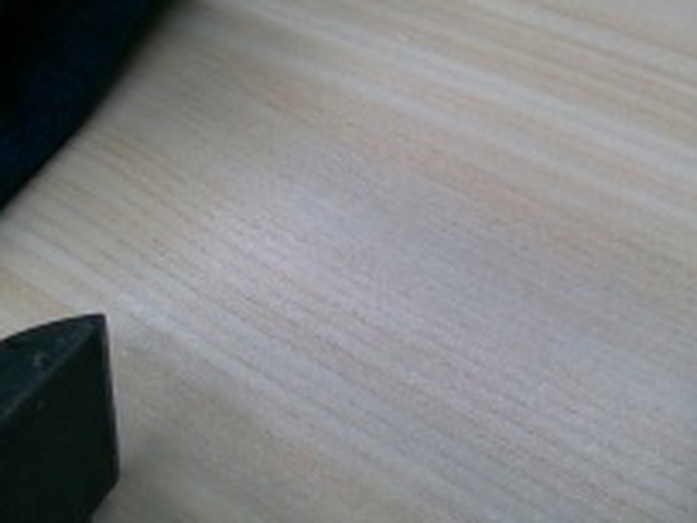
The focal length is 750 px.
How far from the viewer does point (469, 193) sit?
0.397ft

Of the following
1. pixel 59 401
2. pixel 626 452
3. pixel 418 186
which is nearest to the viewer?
pixel 59 401

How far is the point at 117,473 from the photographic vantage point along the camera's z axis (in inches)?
3.88

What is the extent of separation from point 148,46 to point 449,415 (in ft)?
0.287

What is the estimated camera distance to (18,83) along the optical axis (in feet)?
0.421

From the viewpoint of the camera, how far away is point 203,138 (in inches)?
5.06

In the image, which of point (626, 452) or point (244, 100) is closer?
point (626, 452)

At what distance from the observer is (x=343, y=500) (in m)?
0.099

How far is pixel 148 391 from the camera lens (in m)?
0.107

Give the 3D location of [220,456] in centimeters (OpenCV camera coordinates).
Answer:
(-1.8, 2.7, 10.2)

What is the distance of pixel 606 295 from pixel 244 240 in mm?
57

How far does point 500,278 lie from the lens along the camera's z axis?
4.46 inches

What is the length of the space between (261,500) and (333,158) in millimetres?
57

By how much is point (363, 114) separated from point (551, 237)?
39 mm

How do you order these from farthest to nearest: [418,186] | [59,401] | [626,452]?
[418,186]
[626,452]
[59,401]

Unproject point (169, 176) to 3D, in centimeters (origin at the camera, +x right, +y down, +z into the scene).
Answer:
(-3.0, -1.4, 12.5)

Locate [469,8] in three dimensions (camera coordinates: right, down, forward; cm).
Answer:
(2.3, -4.8, 14.1)

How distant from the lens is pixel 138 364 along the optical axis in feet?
0.359

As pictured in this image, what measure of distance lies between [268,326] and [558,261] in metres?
0.046

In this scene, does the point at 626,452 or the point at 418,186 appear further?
the point at 418,186

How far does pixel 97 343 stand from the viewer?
79 mm

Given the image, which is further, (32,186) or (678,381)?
(32,186)

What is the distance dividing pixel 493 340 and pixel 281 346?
31mm
